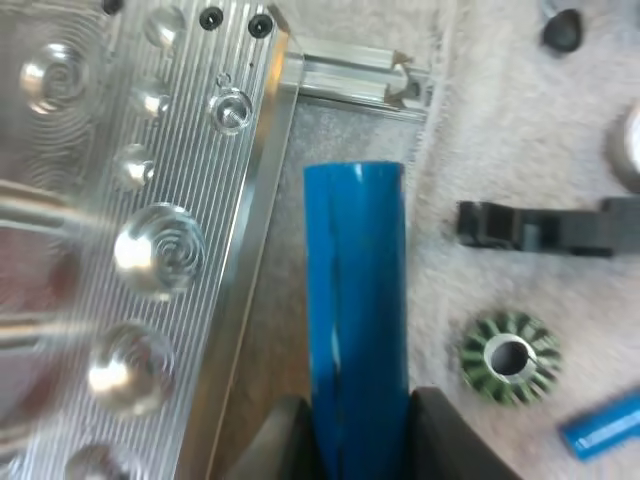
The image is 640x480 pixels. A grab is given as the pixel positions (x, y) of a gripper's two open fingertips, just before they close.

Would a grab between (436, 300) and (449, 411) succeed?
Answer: No

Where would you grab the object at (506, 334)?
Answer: [[450, 396], [554, 304]]

